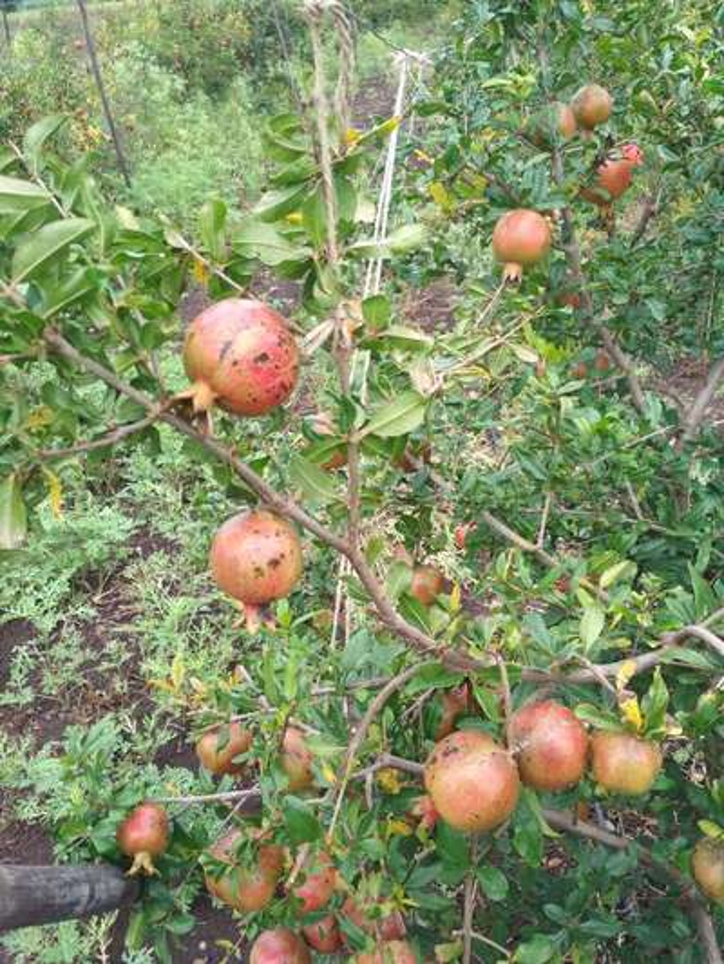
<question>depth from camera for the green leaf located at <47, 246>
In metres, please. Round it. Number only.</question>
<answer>1.04</answer>
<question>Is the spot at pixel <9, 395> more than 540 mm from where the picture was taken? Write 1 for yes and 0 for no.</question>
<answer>1</answer>
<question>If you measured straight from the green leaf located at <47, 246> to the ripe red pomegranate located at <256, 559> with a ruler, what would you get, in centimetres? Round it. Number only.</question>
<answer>29</answer>
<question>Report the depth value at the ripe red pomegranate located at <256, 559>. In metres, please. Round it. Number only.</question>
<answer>1.14</answer>
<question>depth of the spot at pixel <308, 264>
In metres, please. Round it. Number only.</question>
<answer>1.13</answer>
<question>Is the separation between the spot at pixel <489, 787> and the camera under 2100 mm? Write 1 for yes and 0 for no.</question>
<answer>1</answer>
